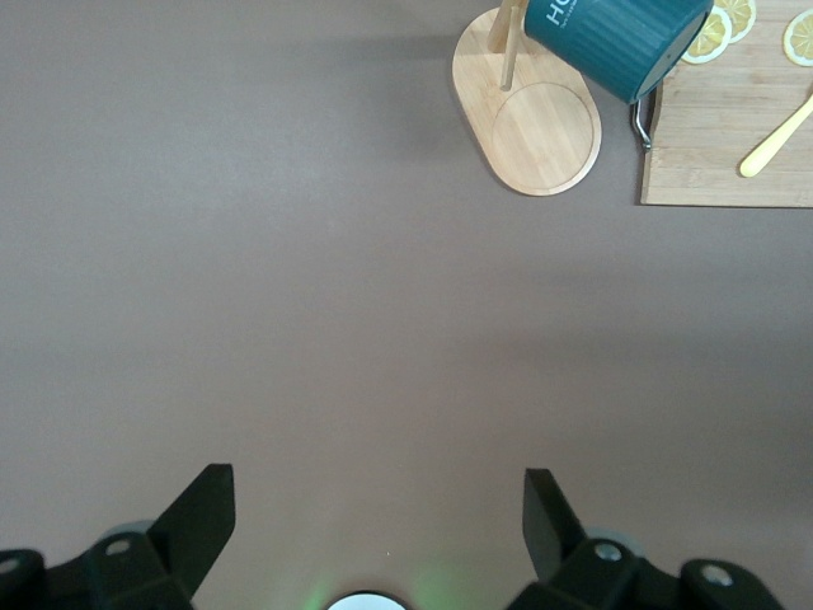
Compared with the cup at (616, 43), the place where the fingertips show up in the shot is lower.
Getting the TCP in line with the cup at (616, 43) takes 14.5 centimetres to the right and 22.2 centimetres up.
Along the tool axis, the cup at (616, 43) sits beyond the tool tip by 17.5 centimetres.
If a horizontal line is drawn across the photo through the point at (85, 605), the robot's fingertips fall above it.
